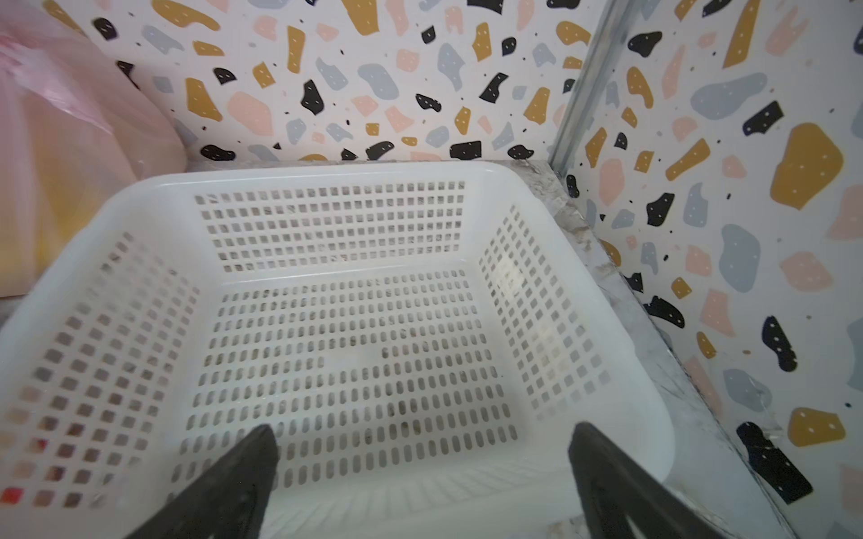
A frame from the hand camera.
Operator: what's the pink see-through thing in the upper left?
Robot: it looks like a thin pink plastic bag with something yellowish inside.
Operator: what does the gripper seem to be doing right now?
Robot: it seems to be reaching toward or handling the empty white basket.
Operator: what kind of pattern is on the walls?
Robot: multicoloured terrazzo-style speckles
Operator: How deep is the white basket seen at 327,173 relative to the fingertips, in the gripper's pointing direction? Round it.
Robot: roughly 22 cm
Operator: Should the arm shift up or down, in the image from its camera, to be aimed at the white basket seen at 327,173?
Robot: up
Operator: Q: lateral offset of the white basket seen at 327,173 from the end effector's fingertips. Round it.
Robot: left: 9 cm
